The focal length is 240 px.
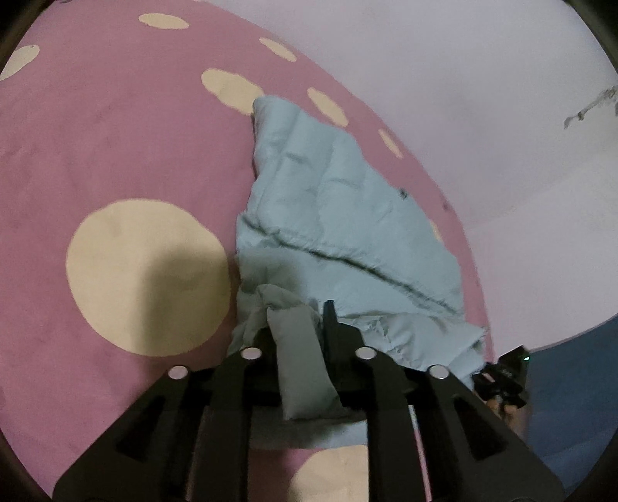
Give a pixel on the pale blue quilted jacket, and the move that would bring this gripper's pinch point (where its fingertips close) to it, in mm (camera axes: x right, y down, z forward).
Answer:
[340, 216], offset (28, -64, 78)

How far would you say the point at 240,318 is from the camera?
0.431ft

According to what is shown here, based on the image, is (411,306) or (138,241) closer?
(138,241)

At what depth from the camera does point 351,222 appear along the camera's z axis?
21.4 centimetres

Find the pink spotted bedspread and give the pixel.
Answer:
(97, 135)

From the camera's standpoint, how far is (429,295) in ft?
0.885

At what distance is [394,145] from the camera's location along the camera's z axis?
2.141 ft

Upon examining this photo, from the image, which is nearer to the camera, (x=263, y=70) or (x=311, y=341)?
(x=311, y=341)

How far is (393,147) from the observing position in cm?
62.5

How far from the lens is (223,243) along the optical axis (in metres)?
0.153

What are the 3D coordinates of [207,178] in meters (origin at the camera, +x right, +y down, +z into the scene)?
(-0.080, -0.056, 0.166)

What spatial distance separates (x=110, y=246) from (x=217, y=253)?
0.234 ft

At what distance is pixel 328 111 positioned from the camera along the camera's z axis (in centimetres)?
40.3

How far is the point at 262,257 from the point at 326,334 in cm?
7.5

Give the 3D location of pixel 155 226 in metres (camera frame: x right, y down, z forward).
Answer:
(-0.096, -0.015, 0.124)

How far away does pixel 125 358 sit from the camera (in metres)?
0.082

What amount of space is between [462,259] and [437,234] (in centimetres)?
26.3

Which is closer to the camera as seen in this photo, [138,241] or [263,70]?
[138,241]

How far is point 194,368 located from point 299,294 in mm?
82
